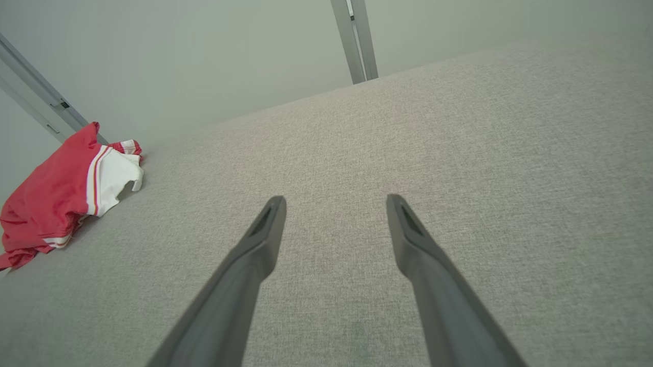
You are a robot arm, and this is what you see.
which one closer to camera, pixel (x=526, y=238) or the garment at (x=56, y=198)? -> pixel (x=526, y=238)
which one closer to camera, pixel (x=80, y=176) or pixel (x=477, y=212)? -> pixel (x=477, y=212)
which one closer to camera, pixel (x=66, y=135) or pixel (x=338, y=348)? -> pixel (x=338, y=348)
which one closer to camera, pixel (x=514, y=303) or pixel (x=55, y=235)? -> pixel (x=514, y=303)
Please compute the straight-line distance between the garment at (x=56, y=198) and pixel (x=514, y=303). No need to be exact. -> about 56 centimeters
